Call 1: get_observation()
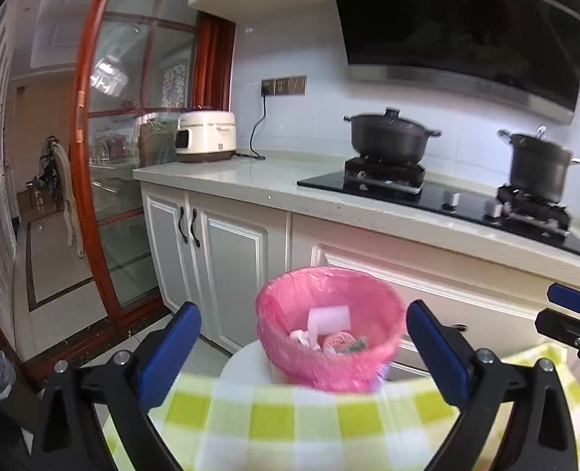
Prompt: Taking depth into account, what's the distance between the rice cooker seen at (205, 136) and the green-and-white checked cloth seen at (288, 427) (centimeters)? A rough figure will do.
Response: 102 centimetres

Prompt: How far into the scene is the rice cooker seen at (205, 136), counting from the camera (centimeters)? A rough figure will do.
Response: 96 centimetres

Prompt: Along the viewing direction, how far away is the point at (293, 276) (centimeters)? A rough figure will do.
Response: 47 centimetres

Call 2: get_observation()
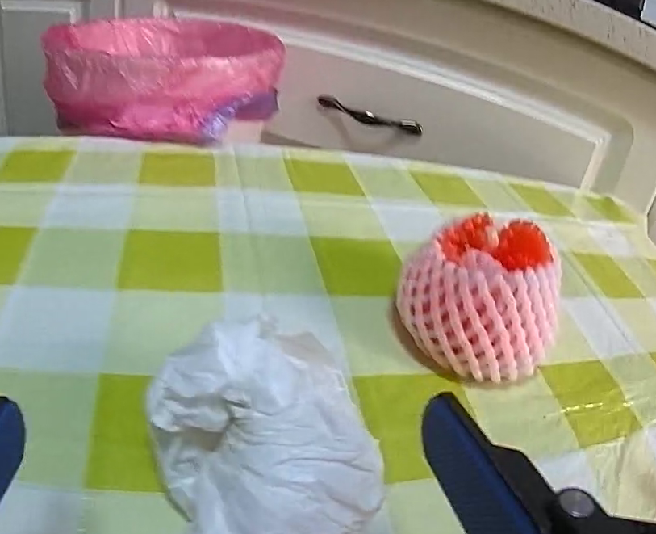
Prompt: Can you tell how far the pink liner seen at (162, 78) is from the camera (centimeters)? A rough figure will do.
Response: 37 centimetres

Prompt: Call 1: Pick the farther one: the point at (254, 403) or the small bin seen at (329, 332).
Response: the small bin seen at (329, 332)

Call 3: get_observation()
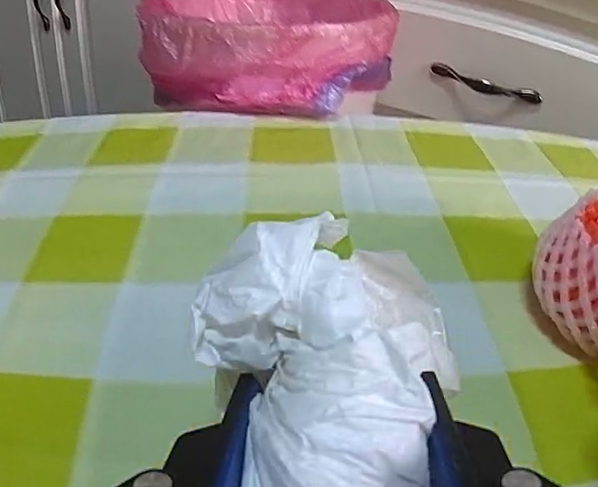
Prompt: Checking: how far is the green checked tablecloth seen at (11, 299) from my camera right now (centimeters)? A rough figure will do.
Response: 22 centimetres

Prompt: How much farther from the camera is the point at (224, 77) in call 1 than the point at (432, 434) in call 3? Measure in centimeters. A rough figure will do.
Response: 108 centimetres

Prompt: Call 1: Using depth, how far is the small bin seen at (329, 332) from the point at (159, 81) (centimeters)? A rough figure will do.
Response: 133 centimetres

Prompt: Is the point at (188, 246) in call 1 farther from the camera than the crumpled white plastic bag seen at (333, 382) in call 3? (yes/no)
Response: yes

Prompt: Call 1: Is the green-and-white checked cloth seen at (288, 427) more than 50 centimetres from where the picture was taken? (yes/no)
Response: no

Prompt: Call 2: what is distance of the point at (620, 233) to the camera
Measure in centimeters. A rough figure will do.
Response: 44 centimetres

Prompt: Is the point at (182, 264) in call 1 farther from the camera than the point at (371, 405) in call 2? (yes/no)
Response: yes

